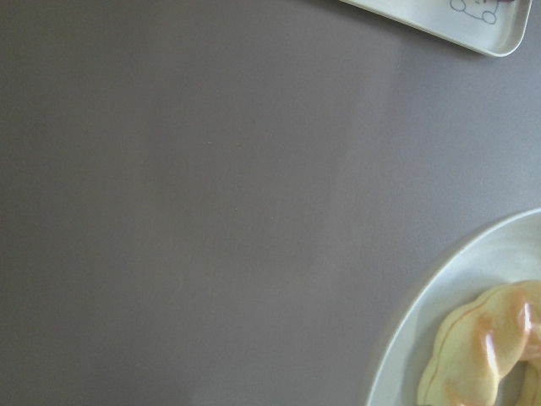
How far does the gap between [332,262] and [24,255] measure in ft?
0.895

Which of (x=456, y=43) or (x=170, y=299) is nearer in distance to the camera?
(x=170, y=299)

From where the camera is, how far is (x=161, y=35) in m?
0.328

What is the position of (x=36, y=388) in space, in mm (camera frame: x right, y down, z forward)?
(-200, 156, 333)

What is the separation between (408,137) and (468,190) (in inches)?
3.76

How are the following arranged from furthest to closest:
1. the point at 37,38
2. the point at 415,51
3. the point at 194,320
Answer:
the point at 415,51
the point at 194,320
the point at 37,38

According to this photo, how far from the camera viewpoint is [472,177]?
0.426 meters

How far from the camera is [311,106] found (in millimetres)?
369

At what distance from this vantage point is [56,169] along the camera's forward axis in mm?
318

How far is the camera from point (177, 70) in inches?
13.16

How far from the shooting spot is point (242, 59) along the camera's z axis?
1.139ft

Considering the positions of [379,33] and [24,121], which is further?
[379,33]

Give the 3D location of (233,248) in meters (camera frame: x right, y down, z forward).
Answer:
(-0.034, 0.040, 0.365)

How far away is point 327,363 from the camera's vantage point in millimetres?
404

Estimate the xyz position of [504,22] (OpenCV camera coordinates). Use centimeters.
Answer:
(24.8, -19.5, 41.6)

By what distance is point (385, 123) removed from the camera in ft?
1.285

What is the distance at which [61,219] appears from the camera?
0.323m

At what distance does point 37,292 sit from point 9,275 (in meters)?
0.025

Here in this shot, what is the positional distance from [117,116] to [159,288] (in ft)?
0.502

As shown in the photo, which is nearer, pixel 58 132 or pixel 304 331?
pixel 58 132

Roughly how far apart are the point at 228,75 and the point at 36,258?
22.2 centimetres

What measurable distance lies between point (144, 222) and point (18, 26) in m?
0.179

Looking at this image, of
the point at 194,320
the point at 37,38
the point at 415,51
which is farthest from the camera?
the point at 415,51
